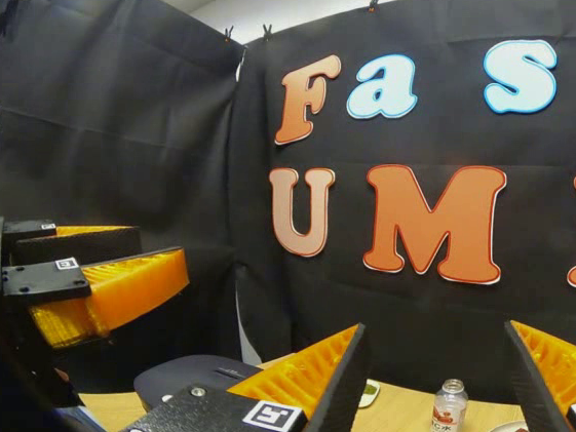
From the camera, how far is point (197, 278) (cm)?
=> 119.5 cm.
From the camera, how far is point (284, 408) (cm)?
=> 8.6 cm.
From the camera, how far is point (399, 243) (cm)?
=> 80.7 cm.
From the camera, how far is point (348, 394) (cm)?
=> 11.4 cm.
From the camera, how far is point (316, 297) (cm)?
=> 100.5 cm.
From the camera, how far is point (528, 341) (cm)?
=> 10.2 cm.
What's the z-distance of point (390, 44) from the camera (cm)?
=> 82.4 cm.
